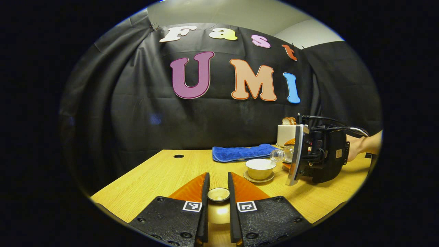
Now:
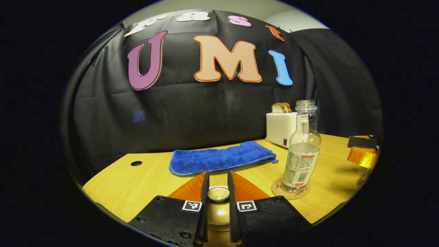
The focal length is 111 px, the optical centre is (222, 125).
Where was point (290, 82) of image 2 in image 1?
[298, 100]
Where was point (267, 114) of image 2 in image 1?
[278, 125]
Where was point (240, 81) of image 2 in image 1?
[261, 100]
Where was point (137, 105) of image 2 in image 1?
[180, 110]
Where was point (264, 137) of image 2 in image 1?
[274, 143]
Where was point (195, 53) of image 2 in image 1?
[231, 75]
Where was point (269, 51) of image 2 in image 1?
[283, 73]
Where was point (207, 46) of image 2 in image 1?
[239, 70]
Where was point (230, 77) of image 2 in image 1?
[255, 97]
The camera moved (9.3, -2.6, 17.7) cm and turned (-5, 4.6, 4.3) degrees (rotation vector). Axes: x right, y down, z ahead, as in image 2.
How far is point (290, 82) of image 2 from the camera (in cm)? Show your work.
Same point in image 1: (298, 100)
Lens distortion: too large to triangulate
Depth ≈ 53.5 cm
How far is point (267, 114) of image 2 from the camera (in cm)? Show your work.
Same point in image 1: (278, 125)
Lens distortion: too large to triangulate
Depth ≈ 51.3 cm
